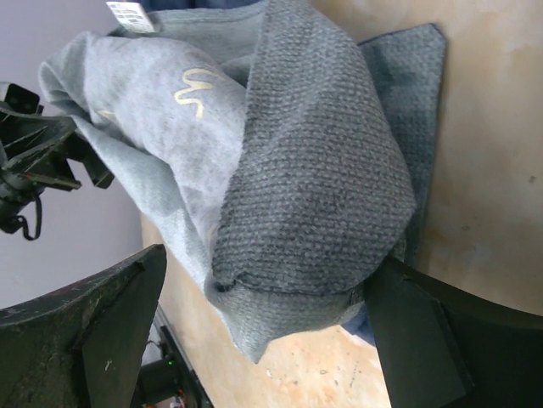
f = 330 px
Would point (x=478, y=15) be more than 7 inches from the camera in this shot?

No.

I'd like the distance from the camera to point (x=75, y=137). Reply in plain English.

Point (x=75, y=137) has a depth from the camera of 17.9 inches.

Taking depth into account, what's the distance between point (x=478, y=15) and point (x=120, y=70)? Reply in plain English.

The Euclidean distance from point (x=478, y=15) to point (x=120, y=70) measures 8.9 inches.

Does point (x=139, y=337) fall at a range of less than 3 inches from the camera?

No.

Say which is more distant from the camera: point (x=400, y=365) or point (x=120, y=70). Reply in plain English.

Out of point (x=400, y=365) and point (x=120, y=70), the one further from the camera is point (x=120, y=70).

